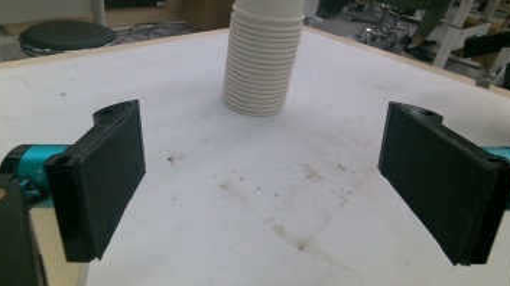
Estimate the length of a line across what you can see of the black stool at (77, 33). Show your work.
Physical size ≈ 29.7 cm
Edge pixels: (21, 42), (109, 29)
Apparent size = √((109 − 21)² + (42 − 29)²) = 89 px
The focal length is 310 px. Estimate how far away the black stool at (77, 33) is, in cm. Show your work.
Distance from the camera = focal length × physical size ÷ apparent size = 310 × 29.7 ÷ 89 = 103.4 cm
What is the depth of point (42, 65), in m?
0.376
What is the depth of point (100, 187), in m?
0.075
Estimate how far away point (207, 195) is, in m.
0.224
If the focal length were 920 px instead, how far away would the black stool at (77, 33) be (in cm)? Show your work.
Distance from the camera = focal length × physical size ÷ apparent size = 920 × 29.7 ÷ 89 = 307.0 cm
